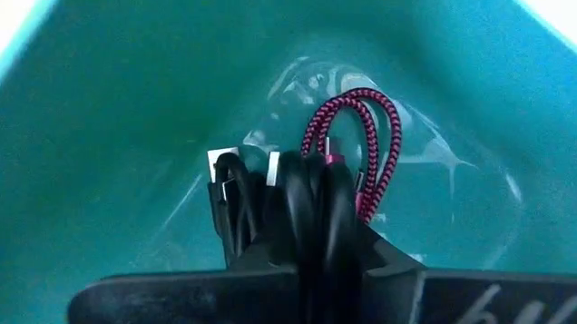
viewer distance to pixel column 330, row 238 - 7 cm
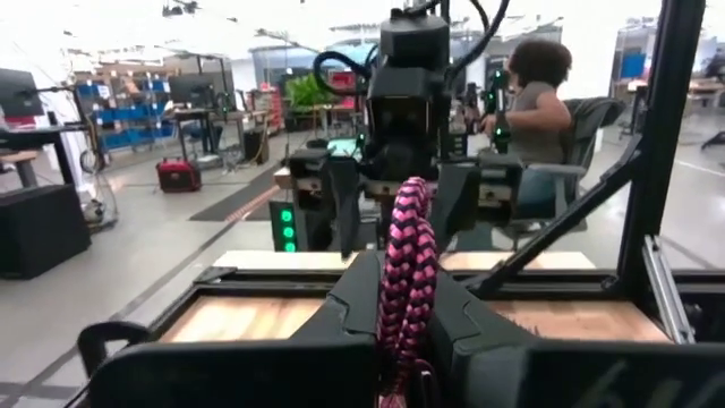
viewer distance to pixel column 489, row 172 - 28 cm
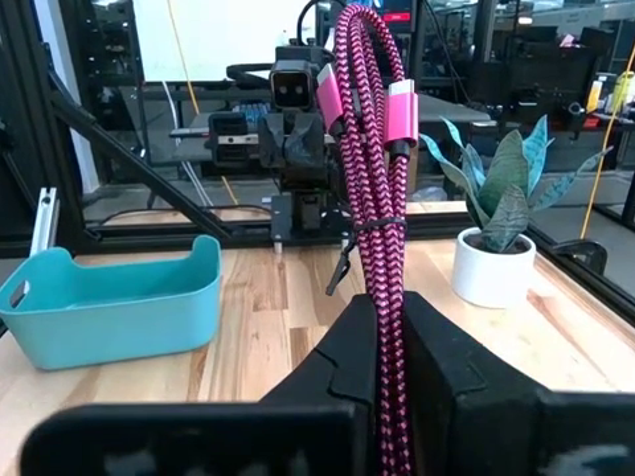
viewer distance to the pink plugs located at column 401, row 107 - 11 cm
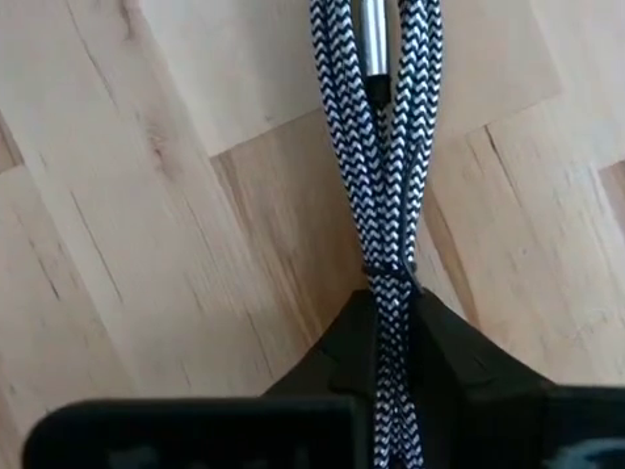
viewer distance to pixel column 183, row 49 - 9 cm
